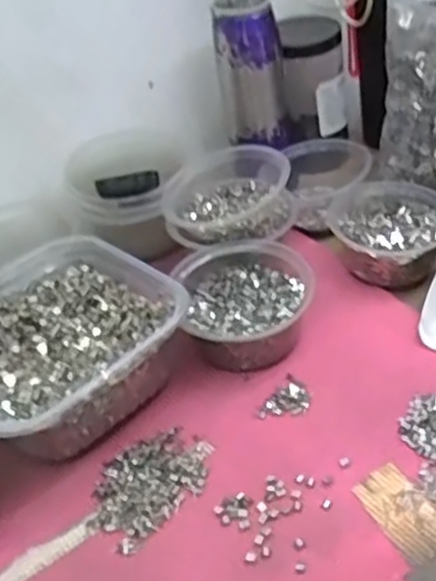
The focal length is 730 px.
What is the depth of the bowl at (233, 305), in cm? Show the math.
Opposite edges: (170, 275), (314, 275)
Physical size ~ 11.8 cm
Size in pixels = 314 - 170 = 144 px
Distance from the camera = focal length * physical size / size in pixels = 730 * 11.8 / 144 = 59.8 cm
